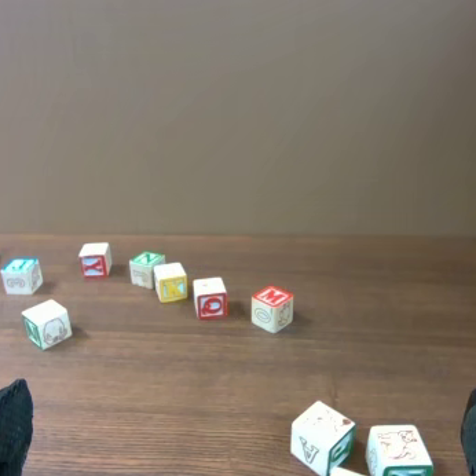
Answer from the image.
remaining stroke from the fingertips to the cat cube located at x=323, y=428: 14.3 centimeters.
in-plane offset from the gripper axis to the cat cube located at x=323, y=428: Right by 4.9 centimeters / down by 15.7 centimeters.
